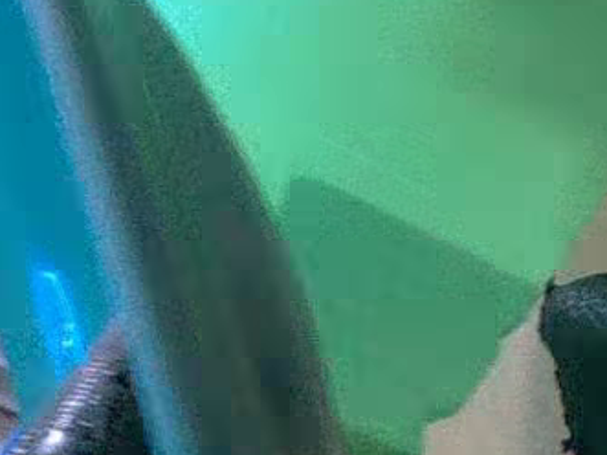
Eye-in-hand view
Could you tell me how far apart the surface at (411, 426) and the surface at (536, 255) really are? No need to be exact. 17 centimeters
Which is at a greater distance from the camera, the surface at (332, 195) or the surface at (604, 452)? the surface at (332, 195)
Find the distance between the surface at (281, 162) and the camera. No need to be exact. 47 centimeters
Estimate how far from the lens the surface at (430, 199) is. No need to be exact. 46 centimeters
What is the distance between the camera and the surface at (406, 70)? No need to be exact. 43 centimeters
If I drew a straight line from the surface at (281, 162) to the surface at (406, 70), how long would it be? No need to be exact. 10 centimeters
